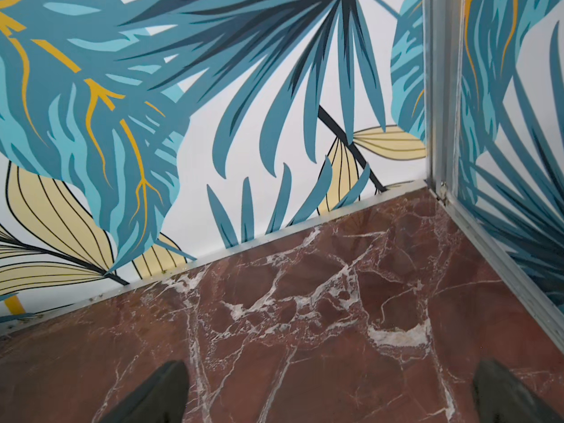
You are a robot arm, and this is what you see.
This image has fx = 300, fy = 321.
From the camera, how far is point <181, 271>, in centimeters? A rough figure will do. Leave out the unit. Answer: 51
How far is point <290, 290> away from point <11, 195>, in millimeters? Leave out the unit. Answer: 363
